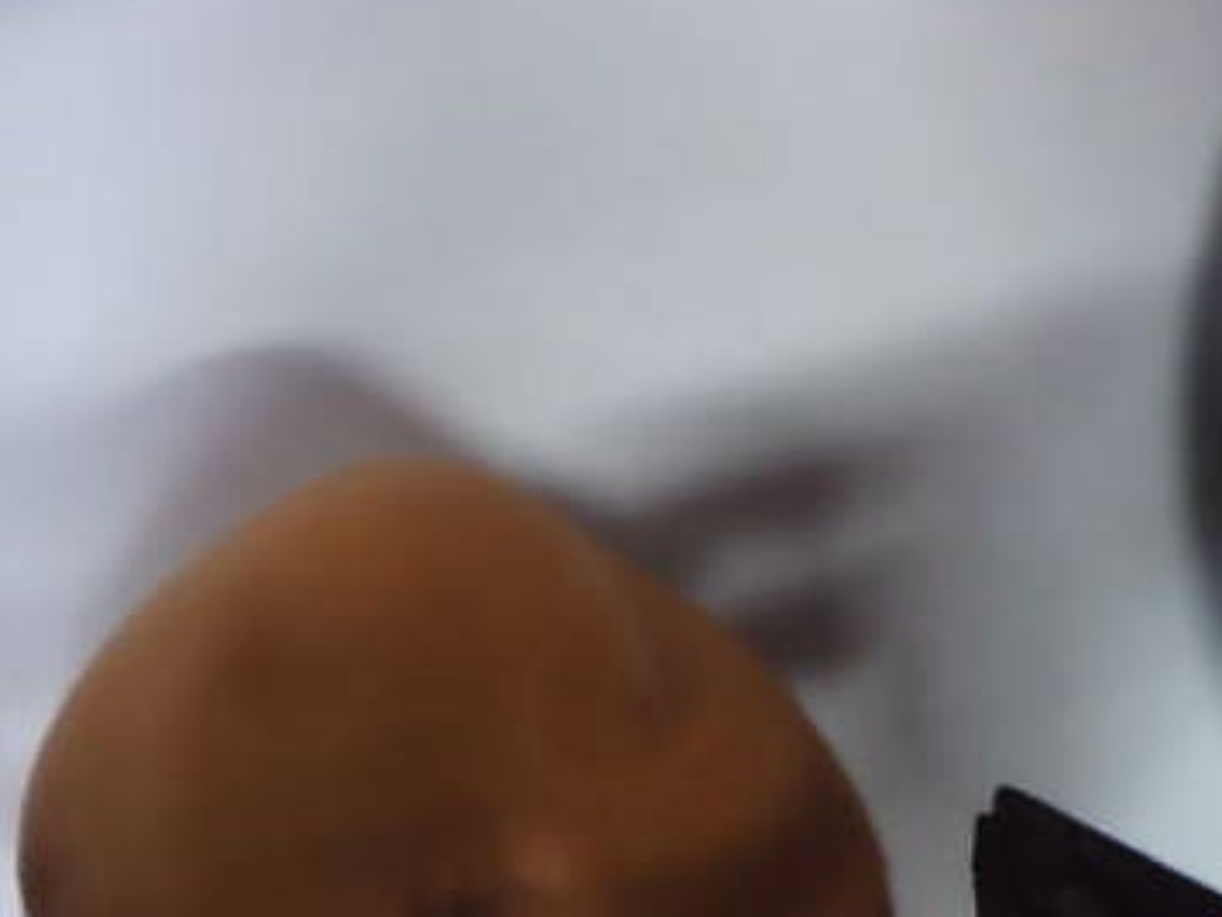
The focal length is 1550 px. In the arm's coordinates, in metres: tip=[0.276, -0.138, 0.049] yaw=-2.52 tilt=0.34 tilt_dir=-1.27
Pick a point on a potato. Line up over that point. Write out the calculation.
Potato: pixel (485, 911)
Where the gripper would land: (457, 850)
Gap right in the picture ≈ -0.002 m
Gap up in the picture ≈ 0.004 m
Picture right, in the arm's axes = (cos(yaw), sin(yaw)) = (cos(-2.52), sin(-2.52)) = (-0.813, -0.582)
Picture up, in the arm's axes = (-sin(yaw), cos(yaw)) = (0.582, -0.813)
Move = gap right × picture right + gap up × picture up = -0.002 × (-0.813, -0.582) + 0.004 × (0.582, -0.813) = (0.004, -0.002) m
Target = tip + move = (0.276, -0.138) + (0.004, -0.002) = (0.280, -0.140) m
Length of the move = √(0.004² + (-0.002)²) = 0.004 m
Lined up before the move (within 0.02 m)? 0.004 < 0.02, so yes
